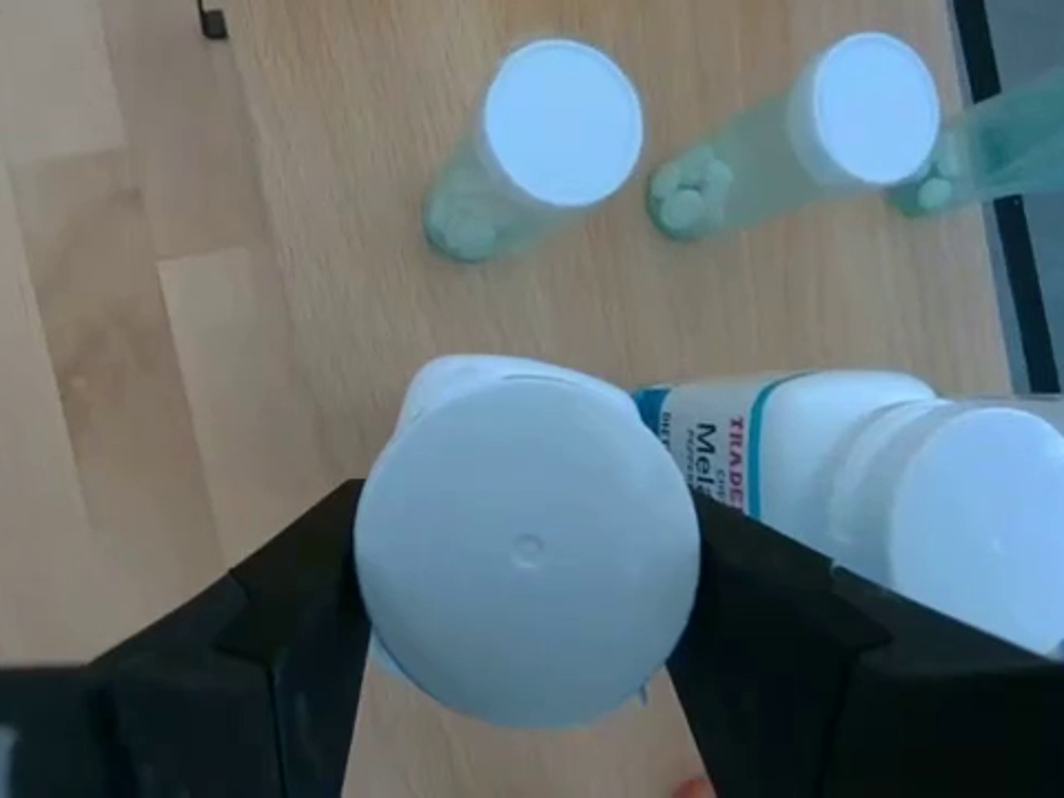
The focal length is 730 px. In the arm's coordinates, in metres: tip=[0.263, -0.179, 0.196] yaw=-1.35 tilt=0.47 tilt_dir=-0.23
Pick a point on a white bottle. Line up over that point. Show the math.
White bottle: pixel (923, 486)
Spot straight below the gripper: (509, 521)
Error right in the picture: about 0.055 m
Error up in the picture: about 0.006 m
Picture right, in the arm's axes = (cos(yaw), sin(yaw)) = (cos(-1.35), sin(-1.35)) = (0.219, -0.976)
Picture up, in the arm's axes = (-sin(yaw), cos(yaw)) = (0.976, 0.219)
Move = error right * picture right + error up * picture up = 0.055 * (0.219, -0.976) + 0.006 * (0.976, 0.219) = (0.018, -0.052) m
New position = tip + move = (0.263, -0.179) + (0.018, -0.052) = (0.281, -0.231) m
Distance to move = sqrt(0.018^2 + (-0.052)^2) = 0.055 m
Lined up before moving (within 0.02 m)? 0.055 >= 0.02, so no
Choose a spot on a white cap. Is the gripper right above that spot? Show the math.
White cap: pixel (865, 107)
Spot straight below the gripper: (509, 521)
Error right in the picture: about 0.065 m
Error up in the picture: about 0.070 m
Picture right, in the arm's axes = (cos(yaw), sin(yaw)) = (cos(-1.35), sin(-1.35)) = (0.219, -0.976)
Picture up, in the arm's axes = (-sin(yaw), cos(yaw)) = (0.976, 0.219)
Move = error right * picture right + error up * picture up = 0.065 * (0.219, -0.976) + 0.070 * (0.976, 0.219) = (0.083, -0.048) m
New position = tip + move = (0.263, -0.179) + (0.083, -0.048) = (0.346, -0.227) m
Distance to move = sqrt(0.083^2 + (-0.048)^2) = 0.096 m
Lined up (within 0.02 m)? 0.096 >= 0.02, so no
